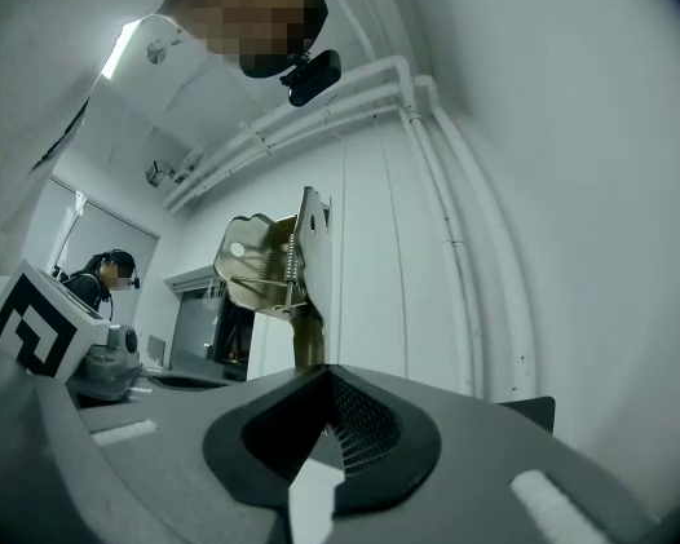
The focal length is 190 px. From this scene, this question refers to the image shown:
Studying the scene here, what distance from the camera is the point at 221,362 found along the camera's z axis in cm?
156.5

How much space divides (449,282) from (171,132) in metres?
3.344

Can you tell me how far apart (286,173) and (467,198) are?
1.461m

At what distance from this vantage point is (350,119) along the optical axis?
1.371m

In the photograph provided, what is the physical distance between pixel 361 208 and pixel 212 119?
2216 mm

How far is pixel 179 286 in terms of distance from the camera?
6.971 ft

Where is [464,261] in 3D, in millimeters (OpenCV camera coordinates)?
(481, -36, 686)

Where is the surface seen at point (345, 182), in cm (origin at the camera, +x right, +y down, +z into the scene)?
(4.2, -59.1, 121.7)

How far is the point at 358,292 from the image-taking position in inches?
35.23

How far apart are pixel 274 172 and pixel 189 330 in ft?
6.740

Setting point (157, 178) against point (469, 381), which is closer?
point (469, 381)

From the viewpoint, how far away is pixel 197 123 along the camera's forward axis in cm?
164.7

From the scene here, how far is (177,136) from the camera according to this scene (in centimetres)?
174.9

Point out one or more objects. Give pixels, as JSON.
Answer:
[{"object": "person", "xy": [109, 272]}]

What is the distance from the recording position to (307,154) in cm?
159.2

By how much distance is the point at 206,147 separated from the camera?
1958mm

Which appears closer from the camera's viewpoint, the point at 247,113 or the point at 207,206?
the point at 247,113
